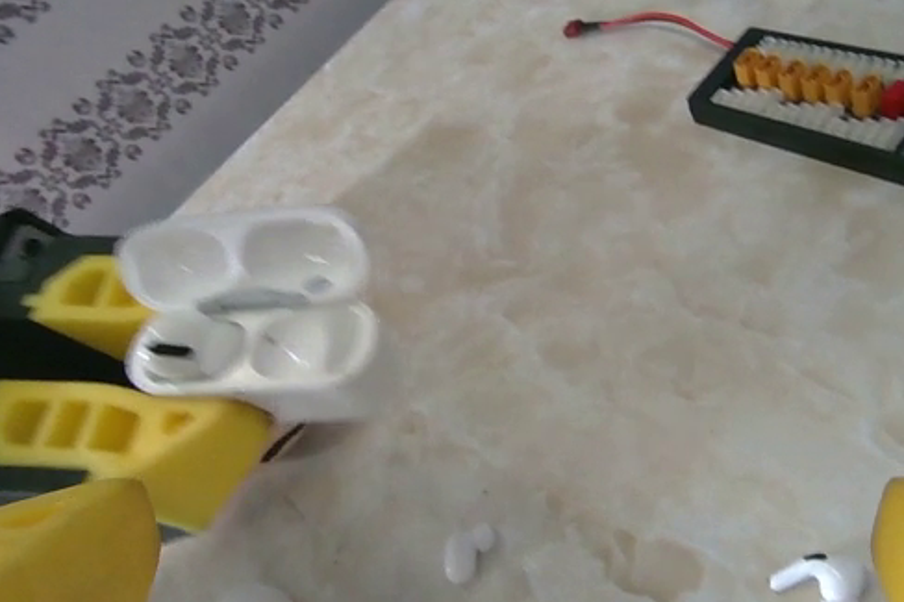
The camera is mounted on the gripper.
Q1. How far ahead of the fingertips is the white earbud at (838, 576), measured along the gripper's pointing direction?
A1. 4.2 in.

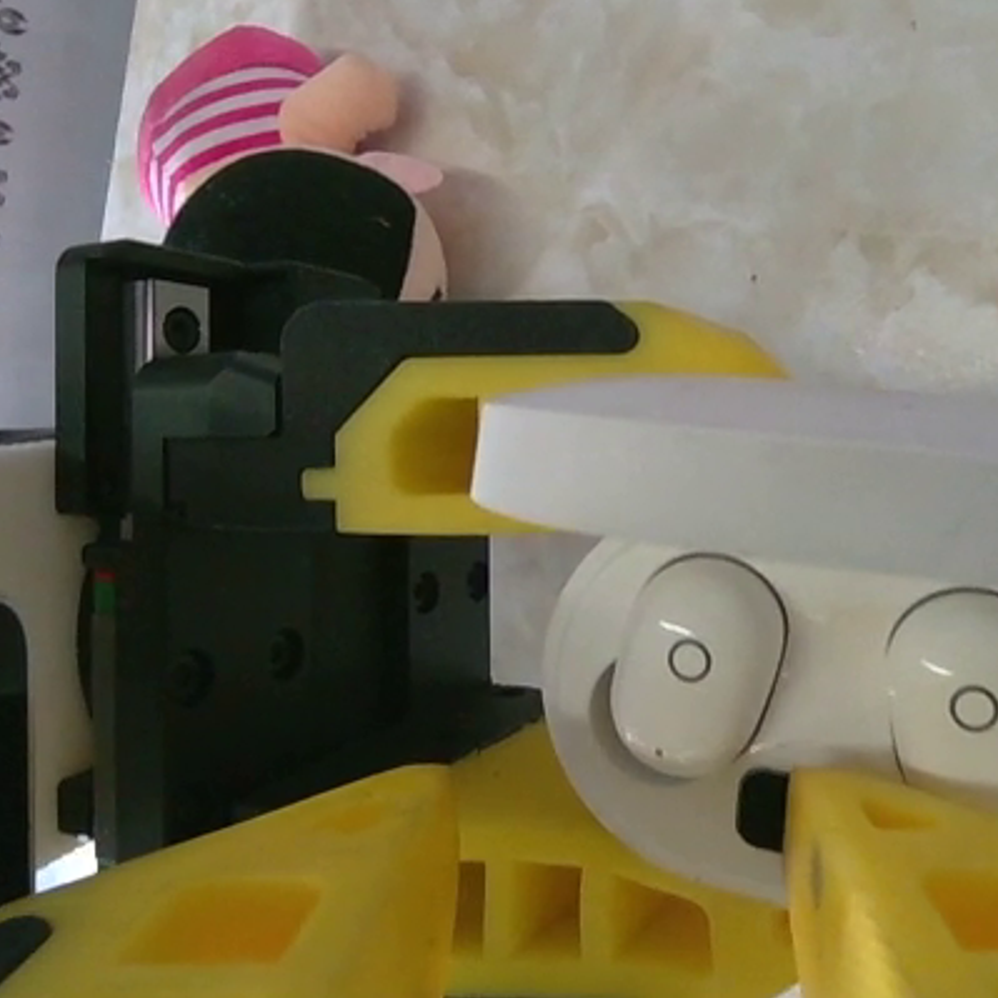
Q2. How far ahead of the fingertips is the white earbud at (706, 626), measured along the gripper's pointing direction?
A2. 0.3 in.

